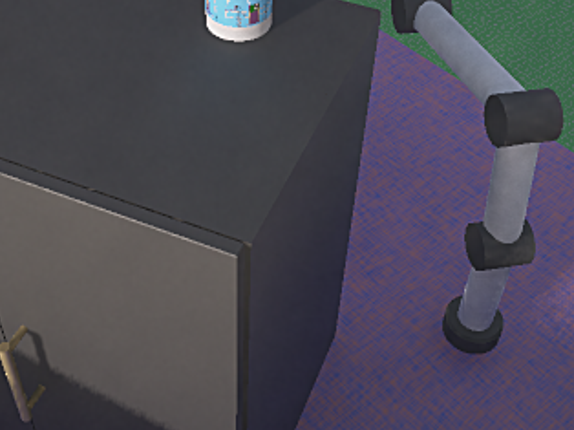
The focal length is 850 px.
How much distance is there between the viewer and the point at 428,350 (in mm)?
1187

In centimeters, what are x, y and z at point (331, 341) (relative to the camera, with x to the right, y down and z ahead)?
(6.1, 17.0, 117.9)

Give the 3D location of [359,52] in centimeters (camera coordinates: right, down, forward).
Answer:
(6.5, -14.6, 75.3)

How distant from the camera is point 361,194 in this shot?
54.12 inches

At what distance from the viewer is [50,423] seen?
937 millimetres

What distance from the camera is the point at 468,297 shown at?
3.721 ft

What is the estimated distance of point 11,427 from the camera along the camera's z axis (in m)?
0.991

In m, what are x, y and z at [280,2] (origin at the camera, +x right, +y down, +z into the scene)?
(-0.006, -0.203, 0.800)

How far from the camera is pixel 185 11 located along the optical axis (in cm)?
78.4

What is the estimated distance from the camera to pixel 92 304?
2.356ft

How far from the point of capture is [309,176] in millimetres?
717

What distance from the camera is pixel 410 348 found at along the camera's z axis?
1.187 meters
